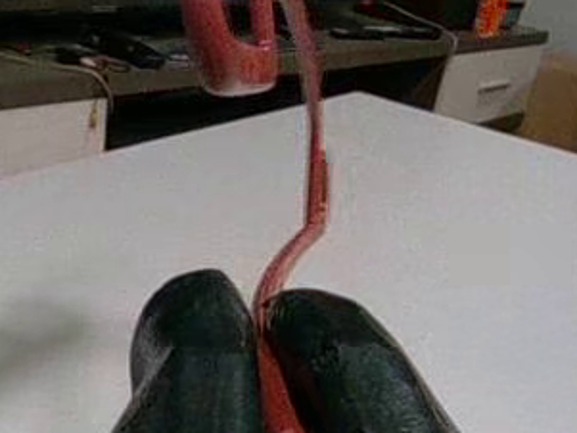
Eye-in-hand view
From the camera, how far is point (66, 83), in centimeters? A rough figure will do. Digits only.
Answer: 113
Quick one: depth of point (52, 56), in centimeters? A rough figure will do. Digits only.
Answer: 120
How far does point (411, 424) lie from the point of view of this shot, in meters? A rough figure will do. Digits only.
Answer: 0.07
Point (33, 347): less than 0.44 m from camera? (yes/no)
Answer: yes
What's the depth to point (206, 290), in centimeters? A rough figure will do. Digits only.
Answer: 9
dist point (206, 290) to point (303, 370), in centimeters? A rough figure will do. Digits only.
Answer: 2
